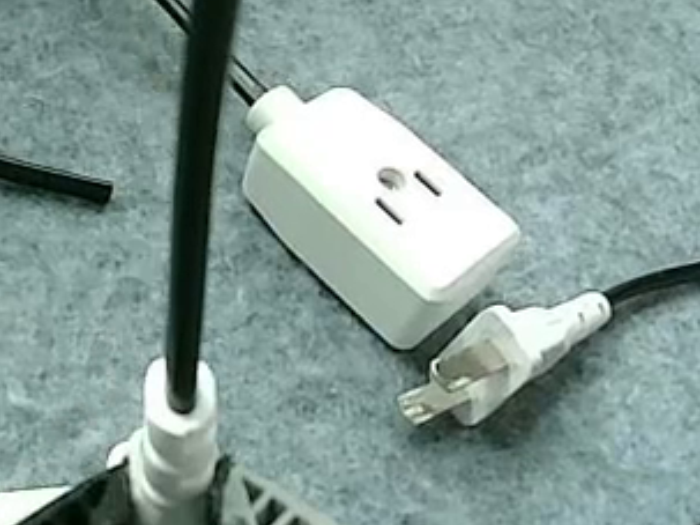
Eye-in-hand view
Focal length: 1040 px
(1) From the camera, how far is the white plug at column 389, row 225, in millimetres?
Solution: Its depth is about 193 millimetres.
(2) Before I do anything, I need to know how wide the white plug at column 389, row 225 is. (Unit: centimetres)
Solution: About 3.3 centimetres.
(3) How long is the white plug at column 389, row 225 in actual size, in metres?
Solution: I'd guess 0.057 metres.
